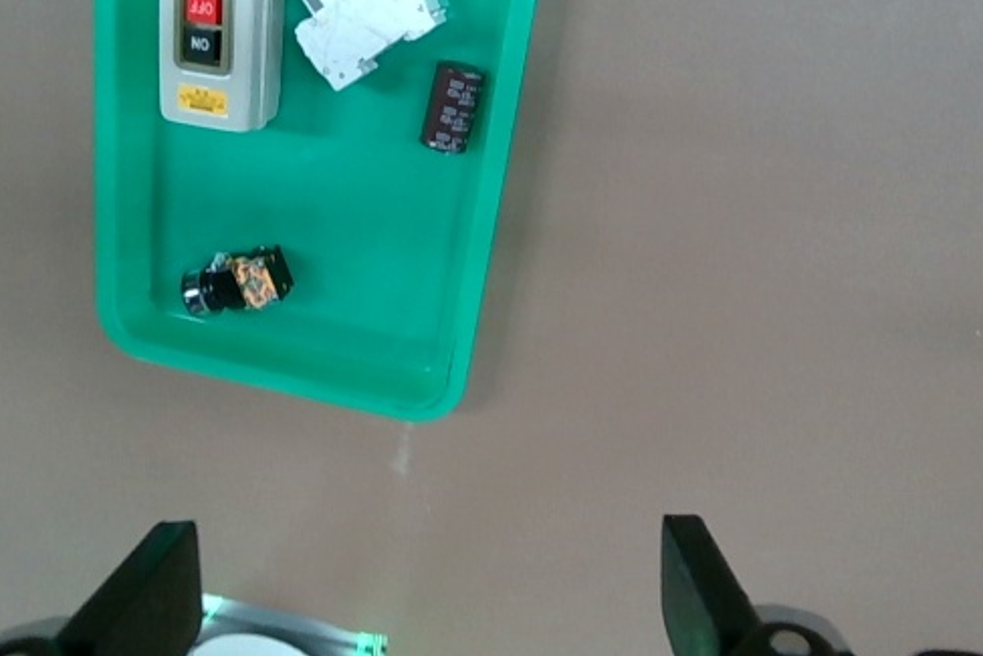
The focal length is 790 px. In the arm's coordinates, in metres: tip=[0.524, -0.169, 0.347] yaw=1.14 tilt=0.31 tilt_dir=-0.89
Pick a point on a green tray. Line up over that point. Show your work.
Green tray: at (382, 219)
Going straight down, the gripper lands at: (546, 135)
Error right in the image ~ -0.108 m
Error up in the image ~ -0.058 m
Image right, in the arm's axes = (cos(yaw), sin(yaw)) = (cos(1.14), sin(1.14)) = (0.418, 0.909)
Image up, in the arm's axes = (-sin(yaw), cos(yaw)) = (-0.909, 0.418)
Move = error right * image right + error up * image up = -0.108 * (0.418, 0.909) + (-0.058) * (-0.909, 0.418) = (0.008, -0.122) m
Target = tip + move = (0.524, -0.169) + (0.008, -0.122) = (0.532, -0.291) m
Distance to move = sqrt(0.008**2 + (-0.122)**2) = 0.122 m
Lined up before moving (within 0.02 m)? 0.122 >= 0.02, so no
